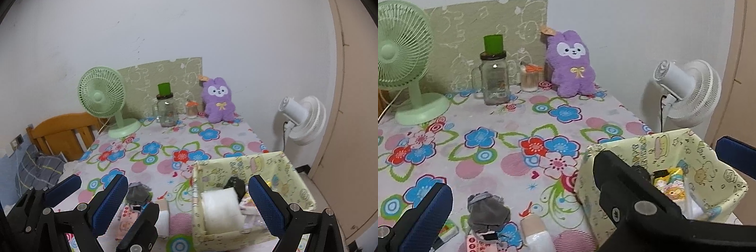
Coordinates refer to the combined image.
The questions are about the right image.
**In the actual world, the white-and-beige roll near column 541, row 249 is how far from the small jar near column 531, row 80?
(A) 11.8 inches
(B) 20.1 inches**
(B)

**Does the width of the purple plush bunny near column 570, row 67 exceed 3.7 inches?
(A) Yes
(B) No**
(A)

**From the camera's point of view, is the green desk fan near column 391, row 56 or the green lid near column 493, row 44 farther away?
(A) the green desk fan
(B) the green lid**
(B)

